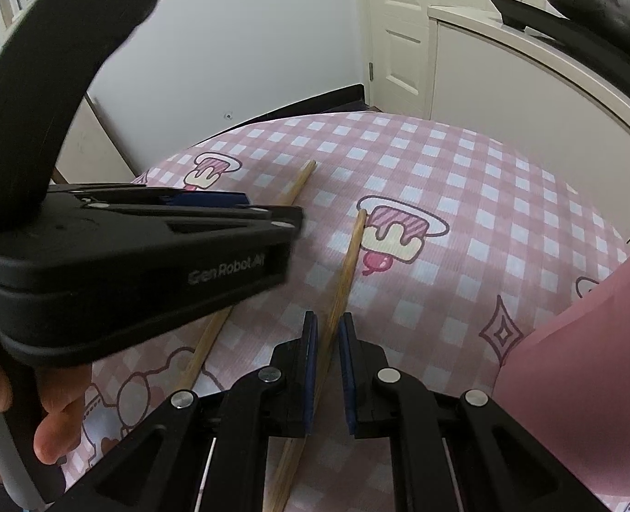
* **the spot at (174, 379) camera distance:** 12.4 cm
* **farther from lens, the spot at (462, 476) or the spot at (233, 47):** The spot at (233, 47)
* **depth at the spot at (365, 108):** 146.4 cm
